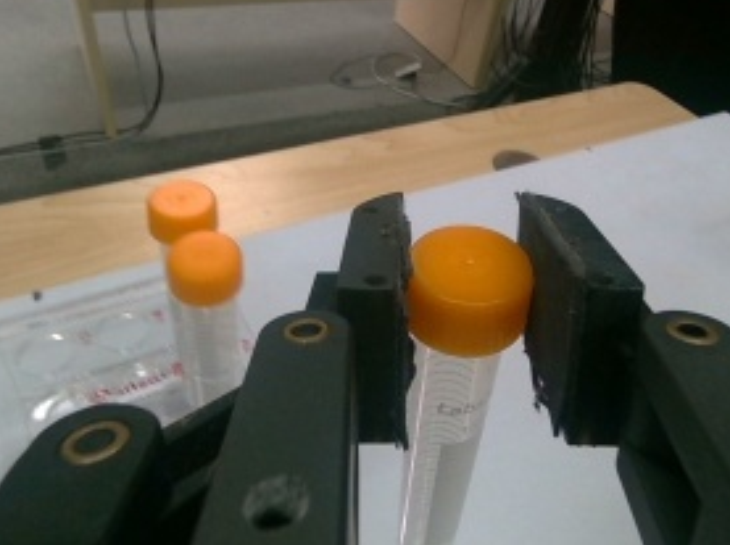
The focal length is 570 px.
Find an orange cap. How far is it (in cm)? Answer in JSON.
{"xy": [470, 280], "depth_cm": 8.6}
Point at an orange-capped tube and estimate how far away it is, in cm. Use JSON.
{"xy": [204, 259], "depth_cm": 16.0}
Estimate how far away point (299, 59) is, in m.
1.98
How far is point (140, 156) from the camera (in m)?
1.45
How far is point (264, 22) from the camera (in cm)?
215.1
